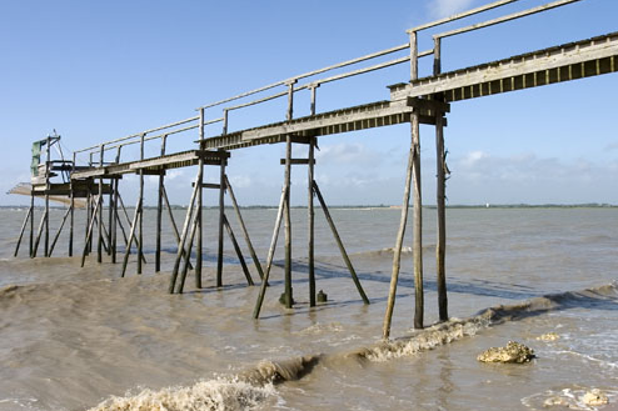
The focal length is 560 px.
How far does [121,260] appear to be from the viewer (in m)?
26.3

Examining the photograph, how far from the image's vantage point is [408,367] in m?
7.88

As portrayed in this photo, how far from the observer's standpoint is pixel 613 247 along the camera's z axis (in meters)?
29.8

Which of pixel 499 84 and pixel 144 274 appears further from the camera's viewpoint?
pixel 144 274

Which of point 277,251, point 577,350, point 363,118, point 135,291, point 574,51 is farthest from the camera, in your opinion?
point 277,251

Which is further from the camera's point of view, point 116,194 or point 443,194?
point 116,194

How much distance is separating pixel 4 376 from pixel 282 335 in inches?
182

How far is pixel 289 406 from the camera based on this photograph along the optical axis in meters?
6.45

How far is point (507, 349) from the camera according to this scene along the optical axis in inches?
318

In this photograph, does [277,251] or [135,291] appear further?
[277,251]

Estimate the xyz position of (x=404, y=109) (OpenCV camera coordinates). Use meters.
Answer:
(1.50, -1.51, 8.98)

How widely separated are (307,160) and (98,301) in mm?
7038

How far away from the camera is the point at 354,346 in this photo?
9052 mm

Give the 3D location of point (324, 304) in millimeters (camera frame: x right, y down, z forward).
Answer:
(379, 2415, 13707)

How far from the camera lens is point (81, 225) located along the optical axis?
230 ft

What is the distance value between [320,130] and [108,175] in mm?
12934

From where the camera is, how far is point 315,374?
25.5 feet

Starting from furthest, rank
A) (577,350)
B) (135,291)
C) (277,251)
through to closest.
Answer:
1. (277,251)
2. (135,291)
3. (577,350)

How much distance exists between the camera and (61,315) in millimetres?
12992

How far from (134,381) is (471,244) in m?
29.3

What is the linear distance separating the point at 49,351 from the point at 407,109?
720 centimetres

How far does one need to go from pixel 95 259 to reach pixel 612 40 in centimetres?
2489

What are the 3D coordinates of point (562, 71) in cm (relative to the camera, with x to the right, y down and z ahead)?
(319, -168, 727)
